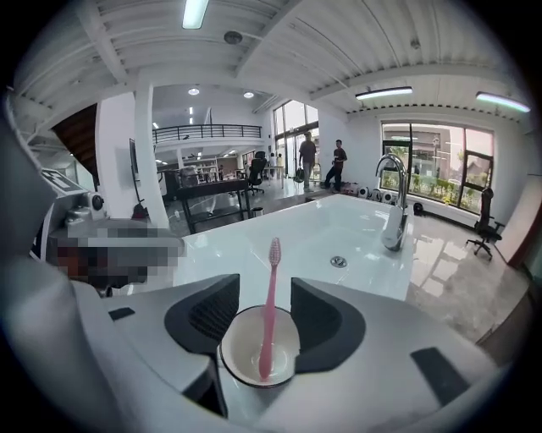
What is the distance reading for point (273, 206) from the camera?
2.716 meters

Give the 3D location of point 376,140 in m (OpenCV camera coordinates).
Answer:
(3.049, -2.156, 2.680)

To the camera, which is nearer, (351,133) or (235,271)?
(235,271)

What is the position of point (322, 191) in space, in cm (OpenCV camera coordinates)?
(147.1, -69.2, 335.9)

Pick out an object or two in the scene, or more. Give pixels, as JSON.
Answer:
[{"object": "pink toothbrush", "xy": [269, 297]}, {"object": "small white cup", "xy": [255, 351]}]

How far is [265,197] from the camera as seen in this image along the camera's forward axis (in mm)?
2956

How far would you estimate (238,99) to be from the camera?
495.4cm

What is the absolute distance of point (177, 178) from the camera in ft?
11.621

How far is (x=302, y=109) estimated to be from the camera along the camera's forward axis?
4.266 metres

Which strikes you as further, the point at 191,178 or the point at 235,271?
the point at 191,178

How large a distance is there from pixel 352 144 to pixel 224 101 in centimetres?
599.5

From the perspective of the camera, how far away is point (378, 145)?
2667mm

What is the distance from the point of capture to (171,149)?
4.834 meters

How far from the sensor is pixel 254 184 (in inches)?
124.98

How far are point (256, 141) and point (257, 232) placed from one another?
7321 millimetres

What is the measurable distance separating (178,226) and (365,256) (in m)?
2.316

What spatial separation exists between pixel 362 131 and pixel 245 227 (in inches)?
179.23

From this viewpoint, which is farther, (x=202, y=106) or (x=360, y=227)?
(x=202, y=106)
